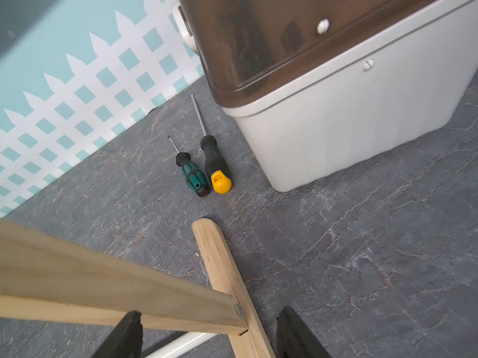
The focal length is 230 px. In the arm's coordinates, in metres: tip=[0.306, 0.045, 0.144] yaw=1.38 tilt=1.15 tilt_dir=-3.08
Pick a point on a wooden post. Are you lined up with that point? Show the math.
Wooden post: at (253, 351)
Going straight down, the gripper lands at: (284, 352)
Error right in the image: about -0.023 m
Error up in the image: about 0.001 m
Image right, in the arm's axes = (cos(yaw), sin(yaw)) = (cos(1.38), sin(1.38)) = (0.190, 0.982)
Image up, in the arm's axes = (-sin(yaw), cos(yaw)) = (-0.982, 0.190)
Move = error right * image right + error up * image up = -0.023 * (0.190, 0.982) + 0.001 * (-0.982, 0.190) = (-0.005, -0.022) m
Target = tip + move = (0.306, 0.045) + (-0.005, -0.022) = (0.301, 0.023) m
Length of the move = sqrt((-0.005)^2 + (-0.022)^2) = 0.023 m
Lined up (within 0.02 m)? 0.023 >= 0.02, so no
